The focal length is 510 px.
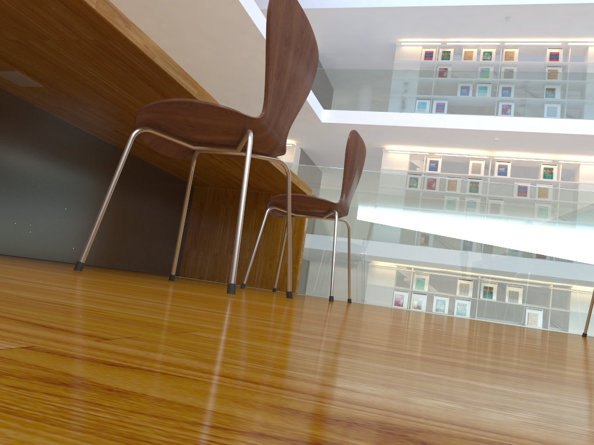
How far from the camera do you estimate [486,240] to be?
2.83 m

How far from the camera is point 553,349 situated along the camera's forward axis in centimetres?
61

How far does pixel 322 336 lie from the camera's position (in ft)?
1.07

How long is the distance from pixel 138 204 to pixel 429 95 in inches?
255

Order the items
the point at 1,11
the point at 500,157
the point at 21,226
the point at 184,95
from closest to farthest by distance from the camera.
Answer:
the point at 1,11 < the point at 184,95 < the point at 21,226 < the point at 500,157

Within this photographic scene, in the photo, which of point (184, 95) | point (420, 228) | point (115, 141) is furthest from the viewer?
point (420, 228)

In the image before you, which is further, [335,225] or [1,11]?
[335,225]

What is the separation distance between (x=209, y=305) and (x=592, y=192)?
2.83m

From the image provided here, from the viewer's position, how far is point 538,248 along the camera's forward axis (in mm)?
2770

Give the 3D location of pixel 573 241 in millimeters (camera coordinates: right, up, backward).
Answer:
(1476, -104, -2741)

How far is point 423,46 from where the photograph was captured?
9409mm

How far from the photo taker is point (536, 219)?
280 centimetres

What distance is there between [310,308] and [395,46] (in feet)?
31.6

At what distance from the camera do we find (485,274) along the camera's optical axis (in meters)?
2.80

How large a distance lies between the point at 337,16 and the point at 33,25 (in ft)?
27.4

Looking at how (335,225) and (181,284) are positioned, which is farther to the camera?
(335,225)

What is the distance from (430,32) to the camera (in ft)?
29.5

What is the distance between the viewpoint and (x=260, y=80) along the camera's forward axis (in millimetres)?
7281

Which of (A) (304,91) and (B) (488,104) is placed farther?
(B) (488,104)

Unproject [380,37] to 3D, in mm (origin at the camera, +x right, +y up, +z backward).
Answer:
(1532, 3377, -9404)

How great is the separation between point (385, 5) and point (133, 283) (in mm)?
8577

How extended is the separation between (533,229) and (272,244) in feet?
4.70

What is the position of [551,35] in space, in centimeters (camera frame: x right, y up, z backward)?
(422, 311, -852)
